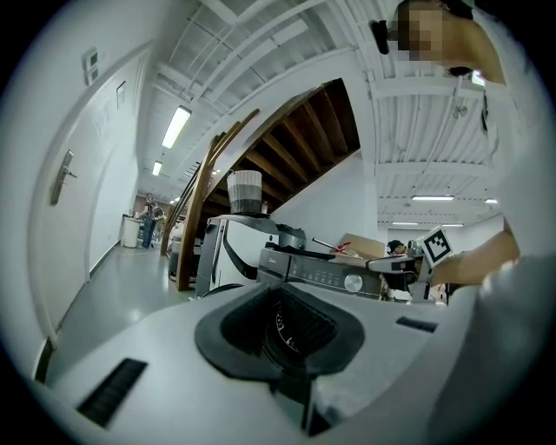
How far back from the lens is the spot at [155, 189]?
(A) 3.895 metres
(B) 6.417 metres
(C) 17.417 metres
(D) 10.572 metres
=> A
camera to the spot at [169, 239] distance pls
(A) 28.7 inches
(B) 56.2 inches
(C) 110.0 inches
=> C
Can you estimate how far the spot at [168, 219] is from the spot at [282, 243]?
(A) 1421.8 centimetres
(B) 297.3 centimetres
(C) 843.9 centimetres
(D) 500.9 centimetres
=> B
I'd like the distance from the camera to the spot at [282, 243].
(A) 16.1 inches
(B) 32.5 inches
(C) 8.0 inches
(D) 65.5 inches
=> D
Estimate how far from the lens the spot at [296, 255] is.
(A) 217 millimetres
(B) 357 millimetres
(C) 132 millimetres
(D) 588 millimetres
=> D
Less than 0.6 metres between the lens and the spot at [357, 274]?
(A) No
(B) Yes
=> B
